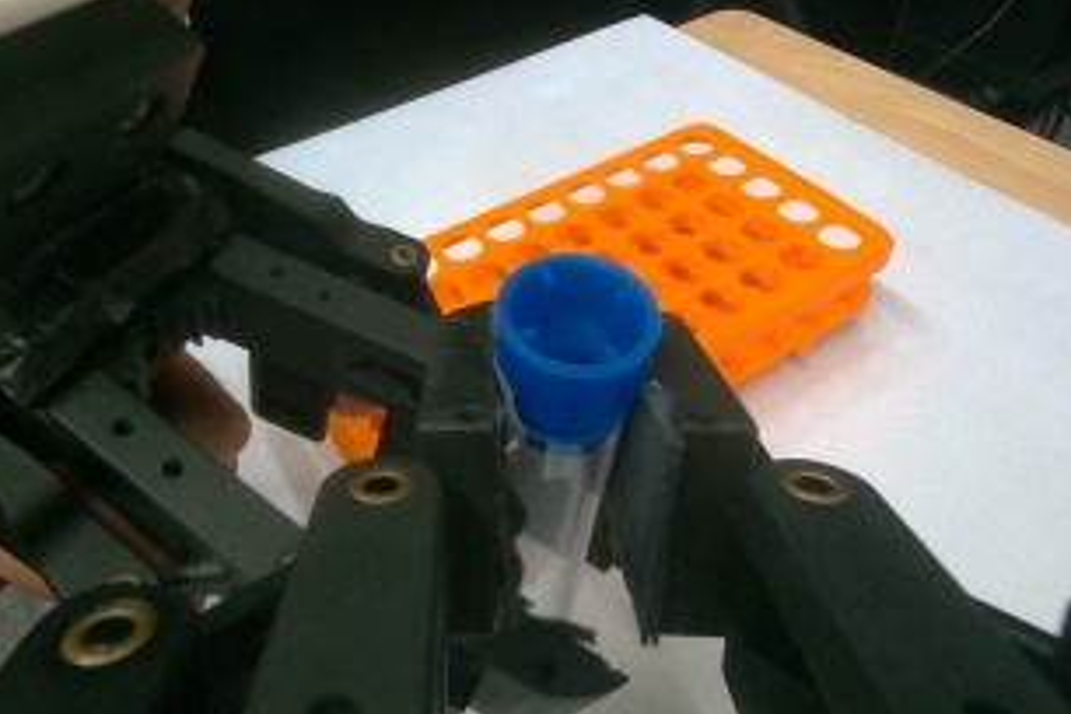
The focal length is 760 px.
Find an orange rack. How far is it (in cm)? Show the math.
Location: (754, 250)
Opposite edges: (514, 201), (870, 292)
Size in pixels = √((870 - 514)² + (292 - 201)²) = 367 px
Actual size ≈ 16.4 cm
Depth = focal length · actual size / size in pixels = 760 · 16.4 / 367 = 34.0 cm
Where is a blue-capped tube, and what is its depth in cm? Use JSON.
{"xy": [575, 302], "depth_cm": 9.2}
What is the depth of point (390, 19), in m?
1.14
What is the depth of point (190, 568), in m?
0.11
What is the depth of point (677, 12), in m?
1.57
